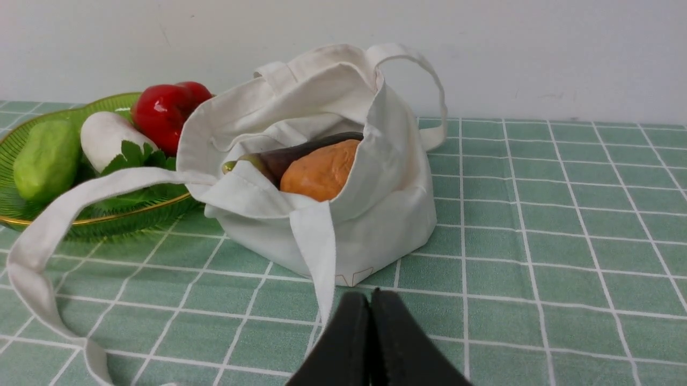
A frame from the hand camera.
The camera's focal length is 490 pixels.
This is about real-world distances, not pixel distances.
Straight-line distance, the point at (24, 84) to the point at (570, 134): 67 centimeters.
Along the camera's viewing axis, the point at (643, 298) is 34 centimeters out.
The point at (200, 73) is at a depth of 59 centimeters.
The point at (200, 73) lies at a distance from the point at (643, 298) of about 51 centimeters.
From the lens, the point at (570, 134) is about 53 centimeters away.
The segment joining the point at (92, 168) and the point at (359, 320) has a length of 45 centimeters.
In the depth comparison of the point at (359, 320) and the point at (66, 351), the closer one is the point at (359, 320).
